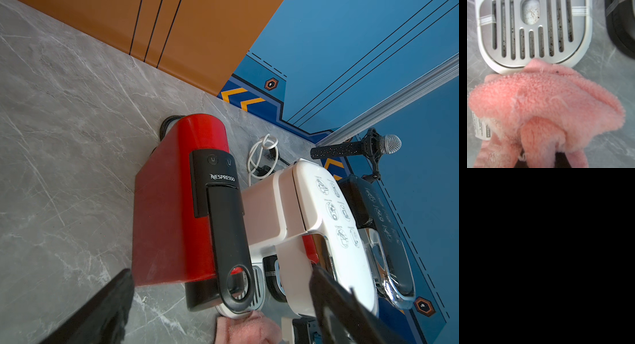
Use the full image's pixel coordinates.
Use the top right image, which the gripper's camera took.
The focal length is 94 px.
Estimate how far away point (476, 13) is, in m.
0.103
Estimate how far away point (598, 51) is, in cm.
10.9
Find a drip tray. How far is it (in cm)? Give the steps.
Location: (497, 69)
Opposite edges: (477, 37), (591, 37)
Apparent span = 591 - 477 = 114 px
True span ~ 12.1 cm
Distance from the camera = focal length * true span / apparent span = 94 * 12.1 / 114 = 10.0 cm
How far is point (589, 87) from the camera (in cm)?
8.3
